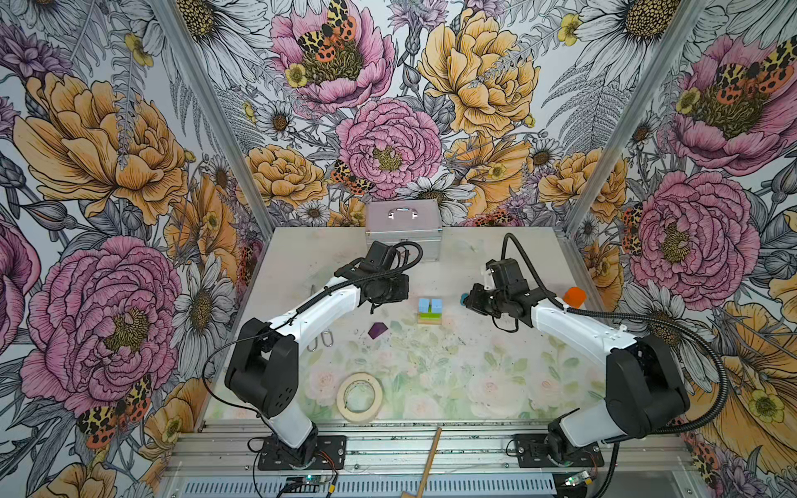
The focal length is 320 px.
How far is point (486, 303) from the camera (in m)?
0.785
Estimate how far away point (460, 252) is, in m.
1.174
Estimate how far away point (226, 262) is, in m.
0.969
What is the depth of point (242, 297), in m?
1.074
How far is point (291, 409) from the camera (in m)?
0.559
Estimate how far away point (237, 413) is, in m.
0.803
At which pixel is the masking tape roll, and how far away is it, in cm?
(351, 416), 77.7 cm
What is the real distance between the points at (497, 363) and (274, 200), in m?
0.938
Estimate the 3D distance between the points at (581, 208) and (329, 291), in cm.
103.3
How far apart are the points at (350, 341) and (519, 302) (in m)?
0.509
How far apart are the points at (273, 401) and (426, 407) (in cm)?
48.3
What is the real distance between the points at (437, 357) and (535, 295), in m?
0.373
